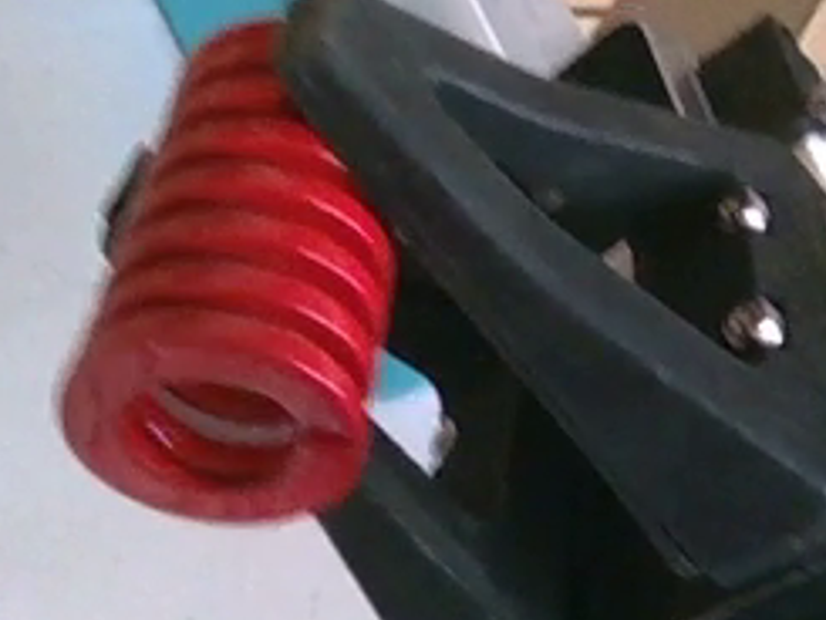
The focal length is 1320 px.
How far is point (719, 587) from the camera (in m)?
0.152
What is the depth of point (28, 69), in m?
0.499
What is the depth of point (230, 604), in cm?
47.6
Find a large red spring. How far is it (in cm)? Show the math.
Position in the image: (217, 392)
Opposite edges: (183, 512), (314, 137)
Apparent span = sqrt((314 - 183)**2 + (512 - 137)**2) = 397 px
Actual span ~ 4.1 cm
Distance from the camera = focal length * actual span / apparent span = 1320 * 4.1 / 397 = 13.6 cm
